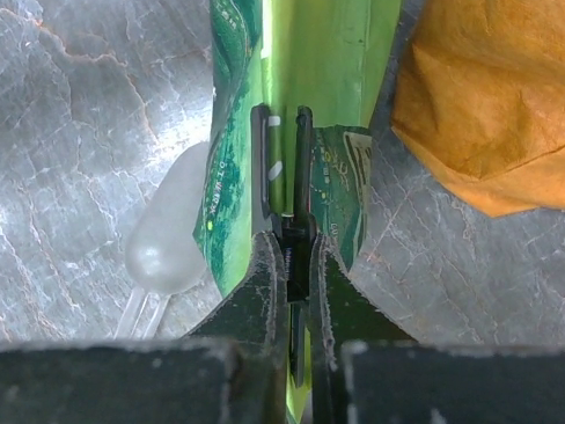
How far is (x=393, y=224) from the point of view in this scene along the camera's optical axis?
362mm

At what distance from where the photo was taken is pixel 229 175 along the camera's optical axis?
229 millimetres

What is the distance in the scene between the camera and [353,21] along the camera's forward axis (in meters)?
0.20

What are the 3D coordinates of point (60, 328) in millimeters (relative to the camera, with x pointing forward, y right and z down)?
(408, -175, 92)

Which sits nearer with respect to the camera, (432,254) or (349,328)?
(349,328)

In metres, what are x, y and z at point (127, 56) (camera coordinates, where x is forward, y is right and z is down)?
(0.386, -0.119, -0.121)

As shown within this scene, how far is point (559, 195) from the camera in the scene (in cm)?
29.2

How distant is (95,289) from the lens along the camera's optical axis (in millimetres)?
402

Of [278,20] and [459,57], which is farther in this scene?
[459,57]

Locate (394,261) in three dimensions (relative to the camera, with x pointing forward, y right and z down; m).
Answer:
(0.363, 0.082, 0.036)

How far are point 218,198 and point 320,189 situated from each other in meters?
0.06

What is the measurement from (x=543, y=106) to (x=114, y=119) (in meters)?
0.30

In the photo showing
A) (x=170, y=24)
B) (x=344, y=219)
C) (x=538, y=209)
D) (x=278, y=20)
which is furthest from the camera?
(x=170, y=24)

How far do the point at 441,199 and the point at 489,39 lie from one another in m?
0.15

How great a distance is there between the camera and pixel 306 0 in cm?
17.1

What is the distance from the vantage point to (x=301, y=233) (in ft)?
0.48

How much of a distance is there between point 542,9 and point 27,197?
382mm

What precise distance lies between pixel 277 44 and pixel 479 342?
28.7cm

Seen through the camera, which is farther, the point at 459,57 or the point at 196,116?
the point at 196,116

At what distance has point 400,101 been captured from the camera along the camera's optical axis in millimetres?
339

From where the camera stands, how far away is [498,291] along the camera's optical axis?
1.158 ft

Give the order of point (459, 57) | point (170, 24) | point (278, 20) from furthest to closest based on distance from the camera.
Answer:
point (170, 24) → point (459, 57) → point (278, 20)

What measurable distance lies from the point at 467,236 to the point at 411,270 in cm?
4.7
